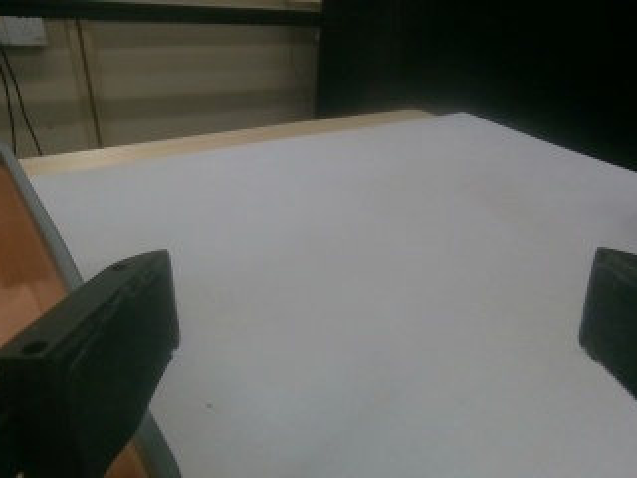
Question: Find the distance between the spot at x=580, y=399 and the camera. Report lengths in mm.
Answer: 231

Question: Find the distance between the spot at x=488, y=46 and the camera. Report lengths in mm.
Answer: 1043

Question: Find the distance between the spot at x=309, y=239 and the camera. Report lengths in mm.
Answer: 345

Question: Find the distance between the spot at x=18, y=108 and the camera. Report lengths in mm.
Answer: 1248

Question: Find the distance between the spot at x=235, y=413 and the camera. Report lengths in mm.
Answer: 205

